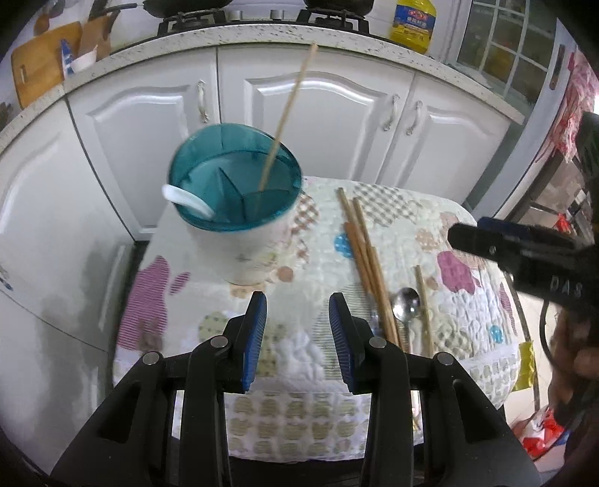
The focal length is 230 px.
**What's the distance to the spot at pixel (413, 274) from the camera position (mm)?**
287 millimetres

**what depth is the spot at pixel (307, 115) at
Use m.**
0.473 metres

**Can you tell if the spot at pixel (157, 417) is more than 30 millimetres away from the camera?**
yes

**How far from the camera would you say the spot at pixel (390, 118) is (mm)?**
477 millimetres

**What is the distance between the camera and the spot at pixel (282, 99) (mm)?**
435 millimetres

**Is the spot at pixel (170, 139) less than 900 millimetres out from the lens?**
yes

